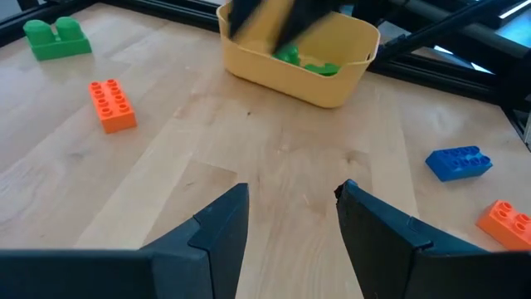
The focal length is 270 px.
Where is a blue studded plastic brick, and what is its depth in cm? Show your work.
Pixel: (456, 163)
Endpoints: (430, 167), (489, 158)
Span in the image = sqrt((489 - 430)**2 + (167 - 158)**2) = 60 px
Real span ~ 7.1 cm
Depth = focal length * real span / span in the image = 270 * 7.1 / 60 = 31.9 cm
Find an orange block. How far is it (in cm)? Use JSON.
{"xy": [113, 107], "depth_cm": 28.0}
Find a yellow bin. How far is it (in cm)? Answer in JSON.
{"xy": [340, 41], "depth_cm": 39.1}
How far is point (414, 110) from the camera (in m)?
0.397
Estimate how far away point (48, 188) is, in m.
0.228
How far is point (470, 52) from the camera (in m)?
0.510
